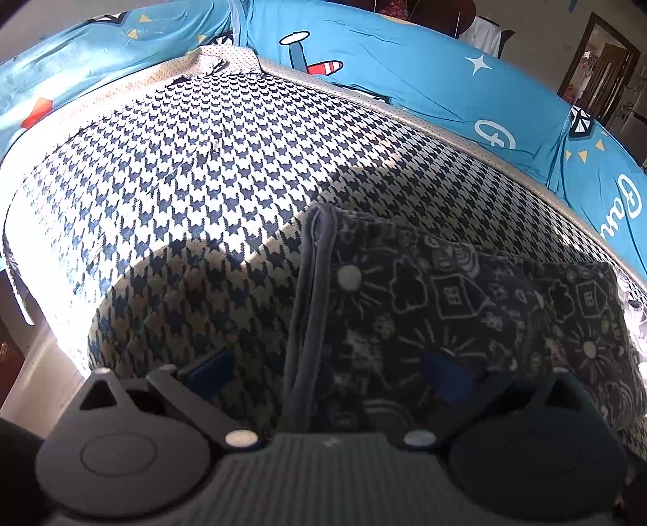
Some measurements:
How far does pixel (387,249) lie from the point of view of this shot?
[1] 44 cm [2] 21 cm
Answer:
2
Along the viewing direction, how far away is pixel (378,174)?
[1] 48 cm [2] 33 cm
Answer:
2
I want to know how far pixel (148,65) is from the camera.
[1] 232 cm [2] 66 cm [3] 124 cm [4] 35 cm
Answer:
4
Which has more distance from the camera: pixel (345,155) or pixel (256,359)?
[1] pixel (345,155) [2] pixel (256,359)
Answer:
1
